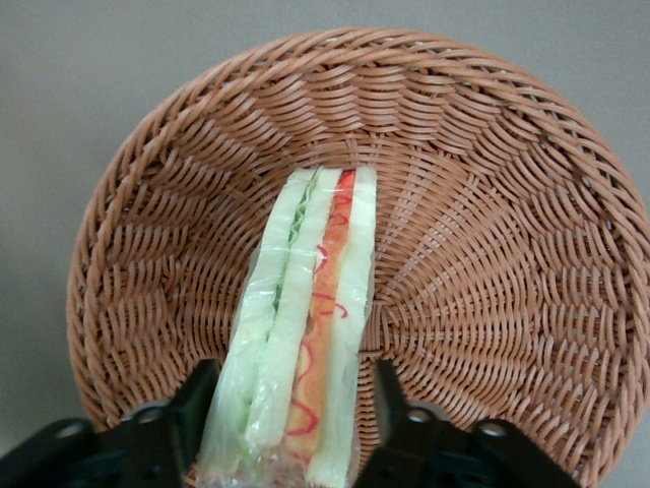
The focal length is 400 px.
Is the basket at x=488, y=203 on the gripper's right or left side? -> That's right.
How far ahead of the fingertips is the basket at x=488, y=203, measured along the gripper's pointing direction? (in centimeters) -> Around 6.8 cm forward.
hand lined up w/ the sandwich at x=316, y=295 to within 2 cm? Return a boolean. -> False
